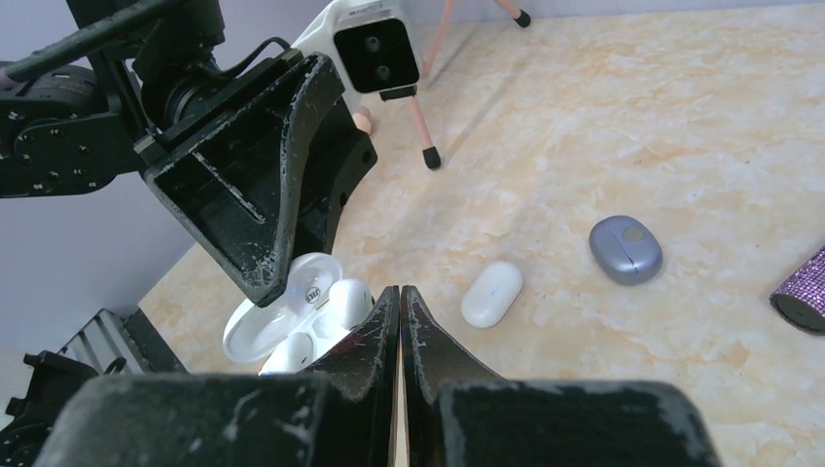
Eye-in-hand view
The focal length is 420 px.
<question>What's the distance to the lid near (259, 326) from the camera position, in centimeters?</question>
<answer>15.7 centimeters</answer>
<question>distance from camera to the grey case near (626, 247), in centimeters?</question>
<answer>33.8 centimeters</answer>
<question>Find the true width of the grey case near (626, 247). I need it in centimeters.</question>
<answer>4.8 centimeters</answer>
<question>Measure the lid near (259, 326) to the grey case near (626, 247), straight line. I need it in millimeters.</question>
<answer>293 millimeters</answer>
